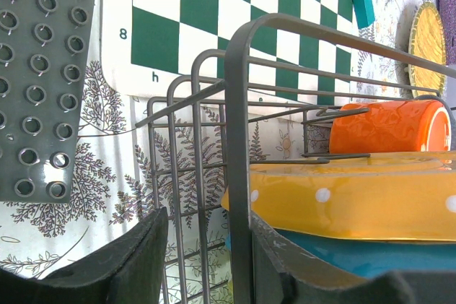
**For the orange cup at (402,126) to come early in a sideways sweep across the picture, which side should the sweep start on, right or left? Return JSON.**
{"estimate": "right"}

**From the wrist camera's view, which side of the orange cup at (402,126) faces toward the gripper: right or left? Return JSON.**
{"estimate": "left"}

